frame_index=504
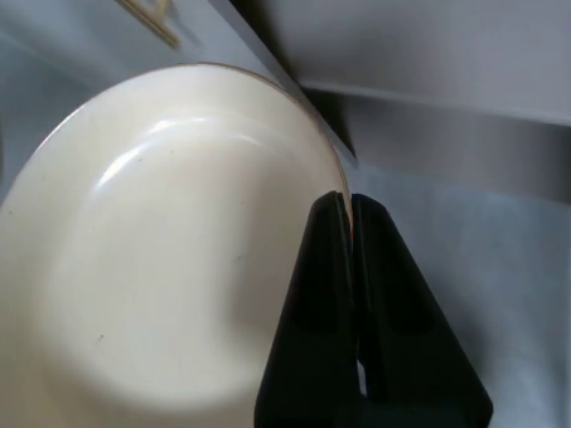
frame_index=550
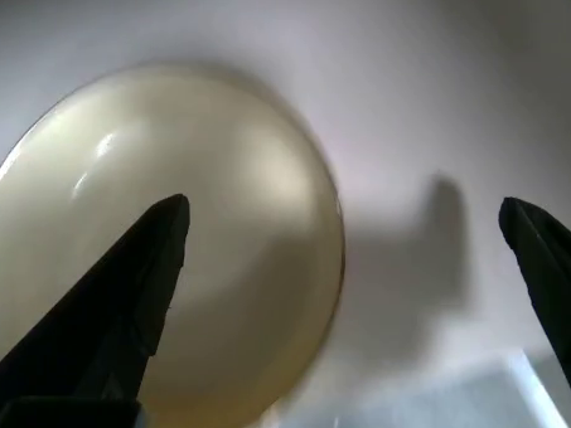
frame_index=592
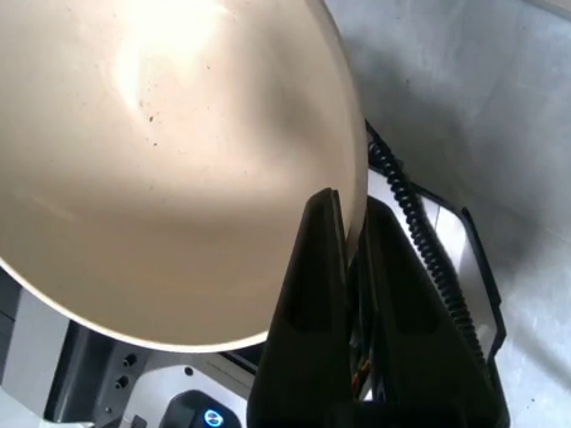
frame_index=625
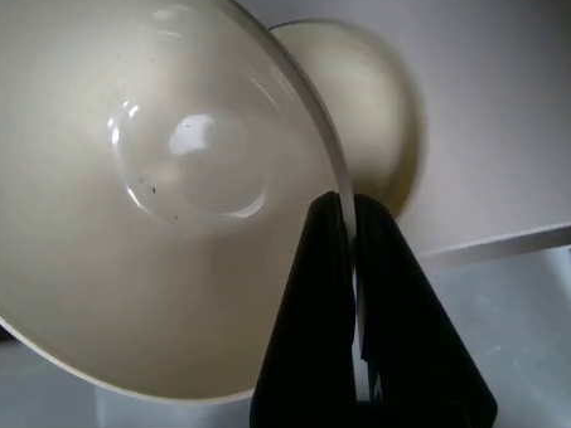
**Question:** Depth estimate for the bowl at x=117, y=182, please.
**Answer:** Estimated at 20.6 centimetres.

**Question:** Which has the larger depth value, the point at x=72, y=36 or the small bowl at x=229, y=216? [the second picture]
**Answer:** The point at x=72, y=36 is the farther one.

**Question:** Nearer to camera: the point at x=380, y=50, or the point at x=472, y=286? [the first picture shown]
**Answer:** The point at x=380, y=50 is closer to the camera.

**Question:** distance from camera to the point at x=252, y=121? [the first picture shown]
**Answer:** Roughly 17.2 centimetres.

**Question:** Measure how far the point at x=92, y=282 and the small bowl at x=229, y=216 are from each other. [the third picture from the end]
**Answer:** Somewhere around 10.0 centimetres.

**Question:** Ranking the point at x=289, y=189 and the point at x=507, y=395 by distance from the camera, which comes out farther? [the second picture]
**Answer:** It would be the point at x=289, y=189.

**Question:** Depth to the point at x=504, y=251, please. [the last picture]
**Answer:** 21.0 centimetres.

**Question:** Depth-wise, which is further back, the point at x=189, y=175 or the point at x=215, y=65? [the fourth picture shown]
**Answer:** I'd go with the point at x=189, y=175.

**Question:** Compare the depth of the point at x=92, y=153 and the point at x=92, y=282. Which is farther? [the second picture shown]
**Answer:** The point at x=92, y=153 is farther.

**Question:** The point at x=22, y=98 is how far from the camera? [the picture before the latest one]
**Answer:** Roughly 18.4 centimetres from the viewpoint.

